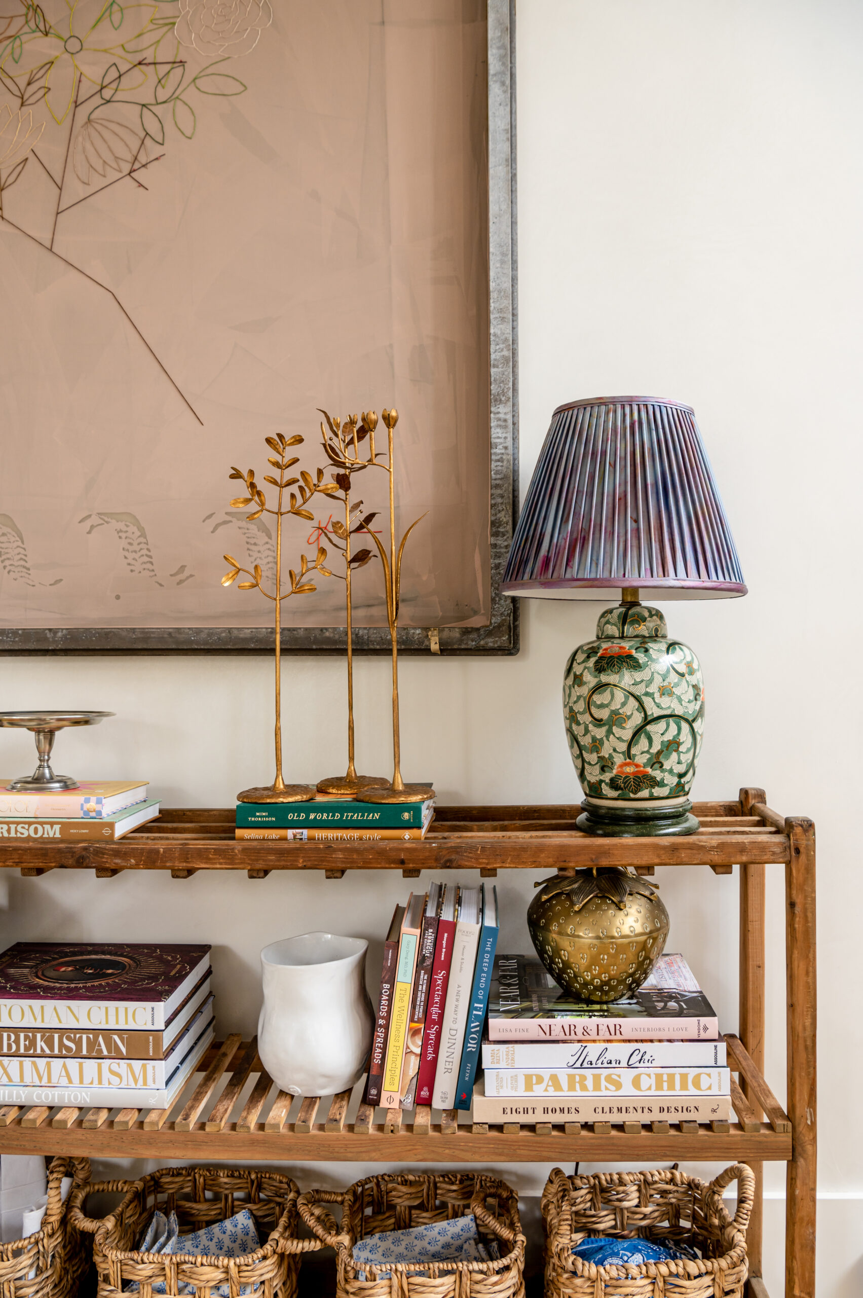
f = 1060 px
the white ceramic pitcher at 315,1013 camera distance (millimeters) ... 1392
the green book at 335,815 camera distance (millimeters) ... 1357
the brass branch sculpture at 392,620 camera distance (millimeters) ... 1465
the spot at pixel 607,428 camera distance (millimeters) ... 1324
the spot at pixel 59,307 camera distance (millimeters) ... 1644
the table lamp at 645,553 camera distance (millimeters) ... 1269
